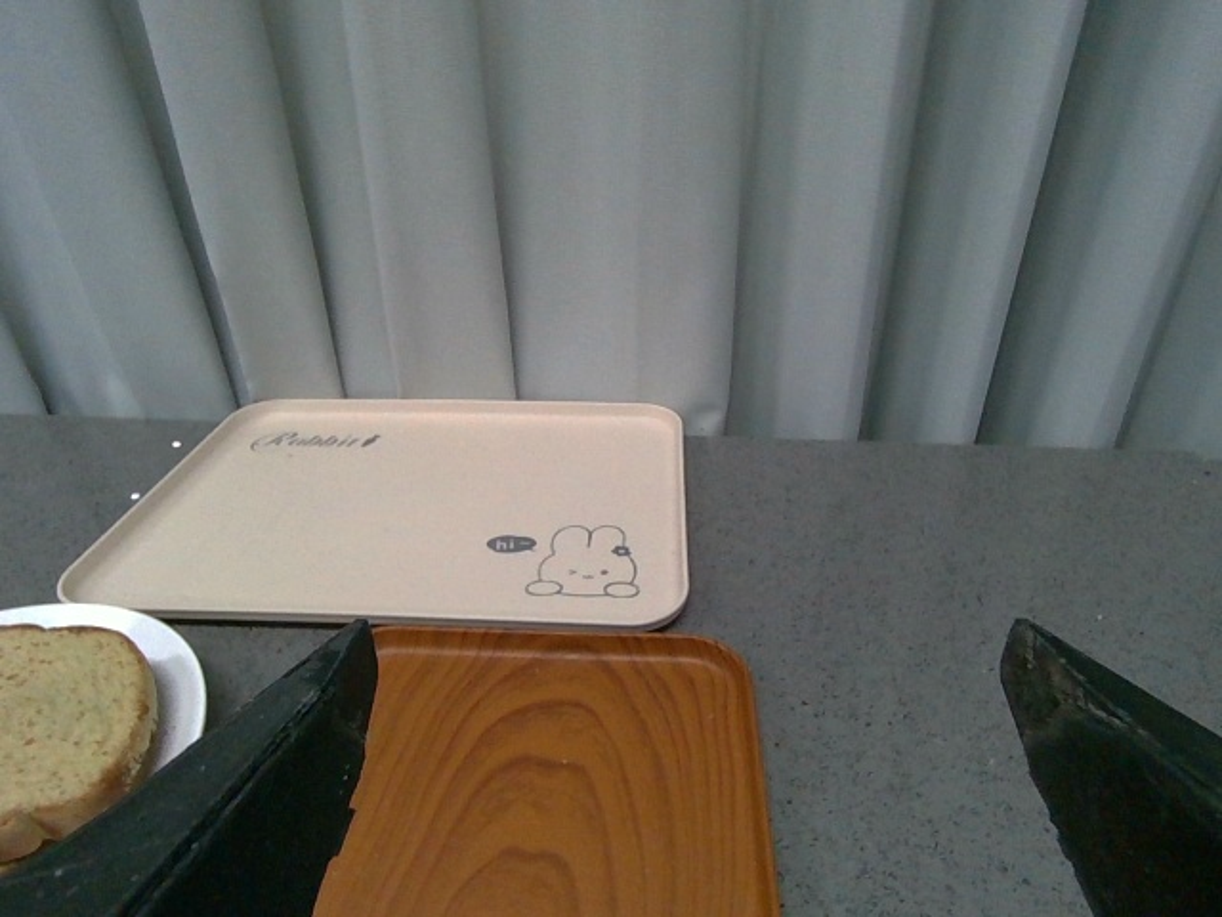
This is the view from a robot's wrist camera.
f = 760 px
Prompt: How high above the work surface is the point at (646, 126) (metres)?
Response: Its height is 0.239 m.

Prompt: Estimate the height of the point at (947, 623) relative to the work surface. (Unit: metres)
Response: Its height is 0.000 m.

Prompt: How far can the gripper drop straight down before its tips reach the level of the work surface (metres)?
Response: The drop is 0.235 m.

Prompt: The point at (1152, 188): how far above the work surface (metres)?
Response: Its height is 0.201 m.

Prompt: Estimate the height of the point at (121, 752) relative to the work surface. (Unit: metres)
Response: Its height is 0.047 m.

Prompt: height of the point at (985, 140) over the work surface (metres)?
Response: It's 0.229 m up.

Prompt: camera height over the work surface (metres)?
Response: It's 0.307 m up.

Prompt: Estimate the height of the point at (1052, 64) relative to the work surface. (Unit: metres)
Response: It's 0.277 m up.

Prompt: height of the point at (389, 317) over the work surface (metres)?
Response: It's 0.100 m up.

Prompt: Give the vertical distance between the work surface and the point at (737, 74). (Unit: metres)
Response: It's 0.271 m up.

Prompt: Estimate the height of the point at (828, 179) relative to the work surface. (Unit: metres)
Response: Its height is 0.204 m.

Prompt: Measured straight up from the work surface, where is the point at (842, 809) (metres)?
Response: Its height is 0.000 m.

